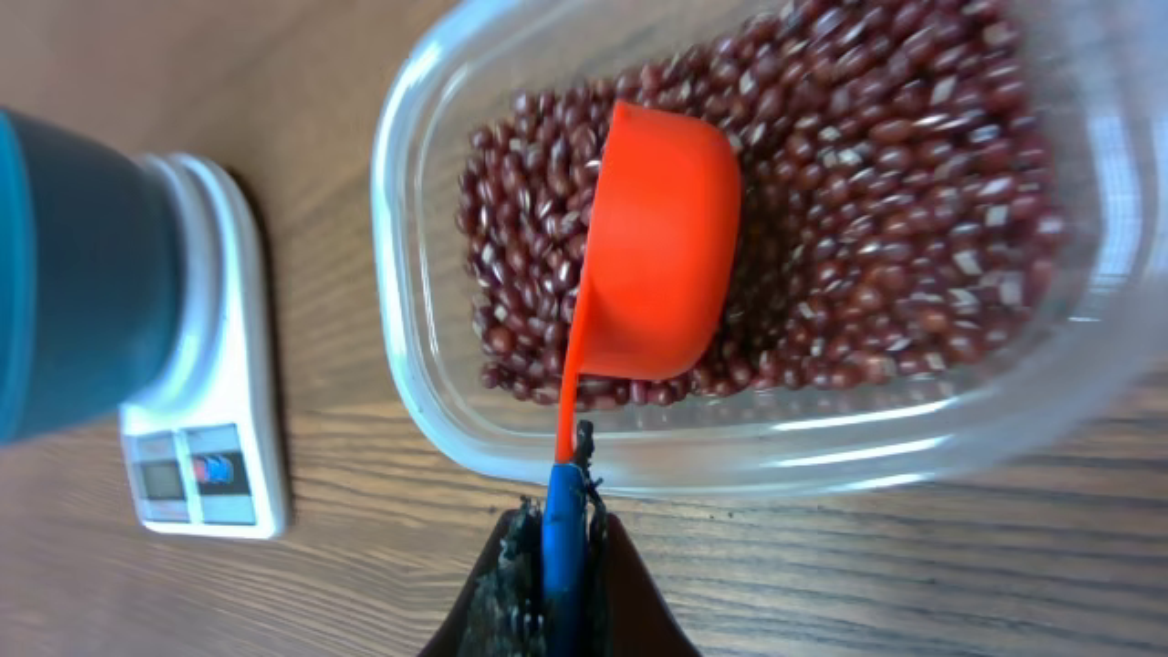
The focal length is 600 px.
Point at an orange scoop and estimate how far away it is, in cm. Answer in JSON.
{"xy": [663, 230], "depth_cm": 11.9}
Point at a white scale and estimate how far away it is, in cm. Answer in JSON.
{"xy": [201, 440], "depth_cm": 32.7}
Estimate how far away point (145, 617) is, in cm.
41.6
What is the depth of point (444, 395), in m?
0.15
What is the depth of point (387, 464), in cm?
27.1
